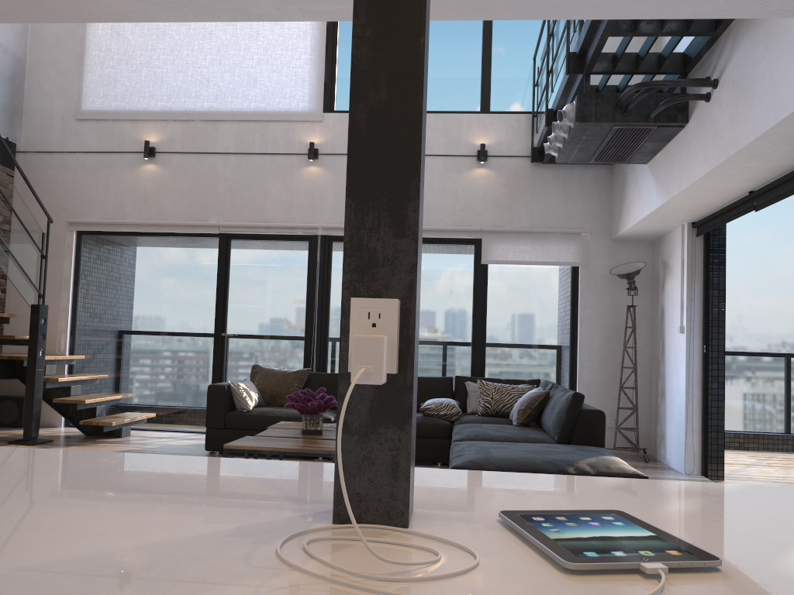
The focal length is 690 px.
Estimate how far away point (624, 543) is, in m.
0.85
